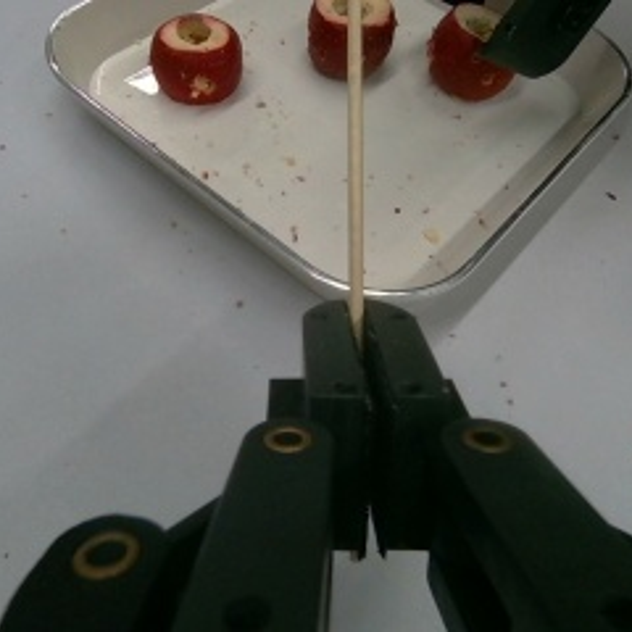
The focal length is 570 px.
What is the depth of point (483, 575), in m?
0.064
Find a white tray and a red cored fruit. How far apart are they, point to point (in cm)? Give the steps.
White tray: pixel (475, 164), depth ≈ 18.3 cm
Red cored fruit: pixel (196, 43), depth ≈ 18.5 cm
Offset in the image plane ≈ 9.8 cm
Depth offset = 18.5 − 18.3 = 0.2 cm
Distance = √(offset in the image plane² + depth offset²) = √(9.8² + 0.2²) = 9.8 cm
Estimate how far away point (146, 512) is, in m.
0.125
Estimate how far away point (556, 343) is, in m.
0.155
